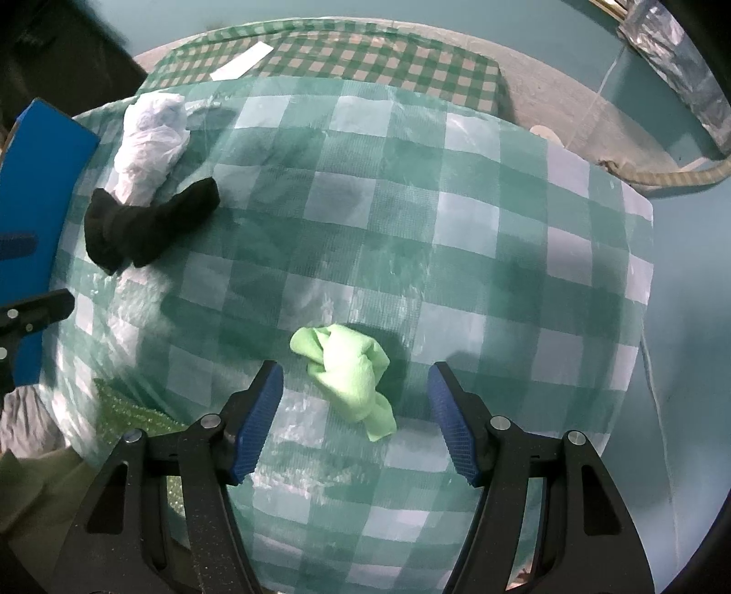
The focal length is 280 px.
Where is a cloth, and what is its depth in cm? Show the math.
Position in the image: (348, 363)
Edge pixels: (328, 395), (383, 351)
Span in pixels = sqrt((383 - 328)**2 + (395 - 351)**2) = 70 px
Actual span ~ 3.1 cm
Distance from the camera = focal length * actual span / span in pixels = 280 * 3.1 / 70 = 12.4 cm
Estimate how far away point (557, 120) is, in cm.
55.9
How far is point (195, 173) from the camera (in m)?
0.16
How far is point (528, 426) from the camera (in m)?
0.12
